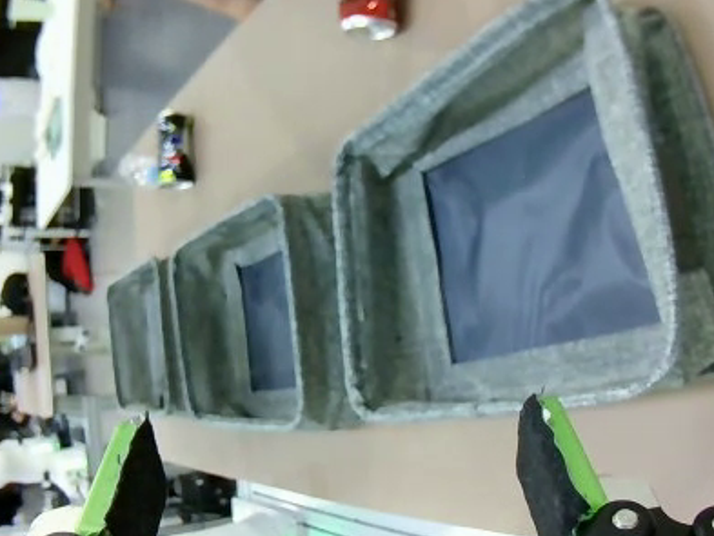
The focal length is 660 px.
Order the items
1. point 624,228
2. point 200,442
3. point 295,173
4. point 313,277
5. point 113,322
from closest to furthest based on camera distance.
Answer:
1. point 624,228
2. point 313,277
3. point 295,173
4. point 200,442
5. point 113,322

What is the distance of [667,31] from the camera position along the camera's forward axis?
34.5 cm

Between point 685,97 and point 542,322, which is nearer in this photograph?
point 685,97

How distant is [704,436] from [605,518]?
0.303 metres

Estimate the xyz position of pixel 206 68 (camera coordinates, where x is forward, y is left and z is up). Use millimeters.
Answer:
(937, 221, 296)

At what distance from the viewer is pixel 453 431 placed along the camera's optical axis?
0.521 m

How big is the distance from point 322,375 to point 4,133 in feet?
14.974

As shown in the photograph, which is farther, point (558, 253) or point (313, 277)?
point (313, 277)

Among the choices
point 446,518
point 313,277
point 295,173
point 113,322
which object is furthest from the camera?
point 113,322

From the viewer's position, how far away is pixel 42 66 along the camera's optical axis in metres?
2.202

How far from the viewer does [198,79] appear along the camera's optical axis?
0.955 meters

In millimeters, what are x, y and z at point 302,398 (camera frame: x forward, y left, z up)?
(565, 46, -113)

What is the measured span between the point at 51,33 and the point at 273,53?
1.795 m

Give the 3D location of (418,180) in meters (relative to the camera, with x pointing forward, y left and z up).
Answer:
(0.535, -0.050, 0.070)

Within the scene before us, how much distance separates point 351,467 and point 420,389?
6.49 inches

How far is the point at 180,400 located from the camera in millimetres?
837

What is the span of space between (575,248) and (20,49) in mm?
6658

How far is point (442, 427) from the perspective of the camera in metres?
0.531

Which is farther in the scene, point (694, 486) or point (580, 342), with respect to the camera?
point (580, 342)

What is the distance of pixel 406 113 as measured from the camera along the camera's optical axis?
46.3 cm

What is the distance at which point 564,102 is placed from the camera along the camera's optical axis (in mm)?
415

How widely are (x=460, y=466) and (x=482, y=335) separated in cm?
11.3

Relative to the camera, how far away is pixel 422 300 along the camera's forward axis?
0.534m
